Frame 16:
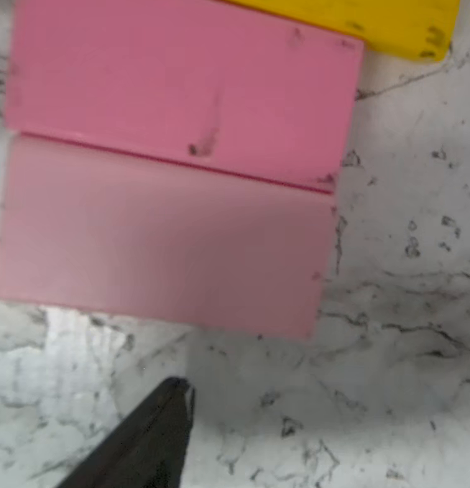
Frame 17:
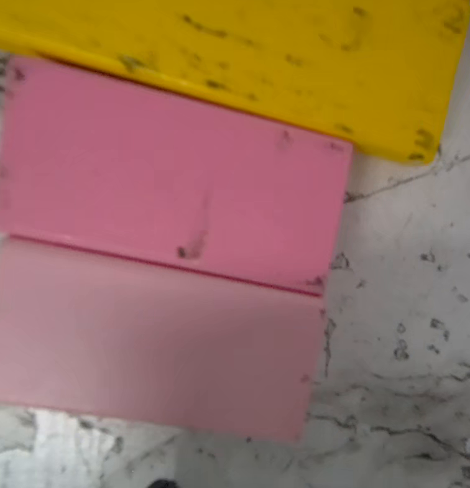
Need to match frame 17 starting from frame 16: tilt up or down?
Up

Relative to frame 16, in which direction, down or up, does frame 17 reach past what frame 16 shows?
Up

